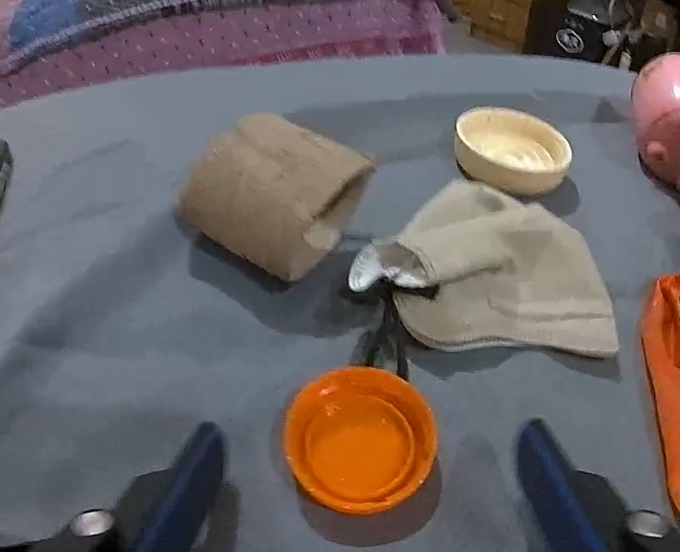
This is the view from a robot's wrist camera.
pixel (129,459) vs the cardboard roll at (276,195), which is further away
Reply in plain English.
In terms of distance to the camera, between pixel (129,459) and the cardboard roll at (276,195) the larger belongs to the cardboard roll at (276,195).
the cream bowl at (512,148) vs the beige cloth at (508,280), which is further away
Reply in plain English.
In terms of distance to the camera, between the cream bowl at (512,148) and the beige cloth at (508,280) the larger belongs to the cream bowl.
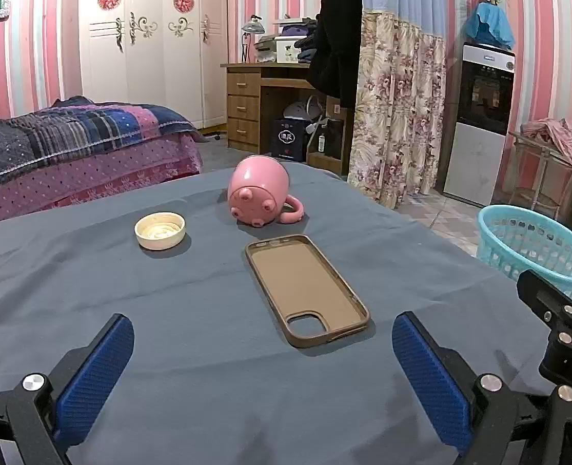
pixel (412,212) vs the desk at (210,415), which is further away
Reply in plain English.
In terms of distance to the camera, between pixel (412,212) and the desk at (210,415) the larger belongs to pixel (412,212).
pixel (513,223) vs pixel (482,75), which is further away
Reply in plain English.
In terms of distance to the camera, between pixel (513,223) and pixel (482,75) the larger belongs to pixel (482,75).
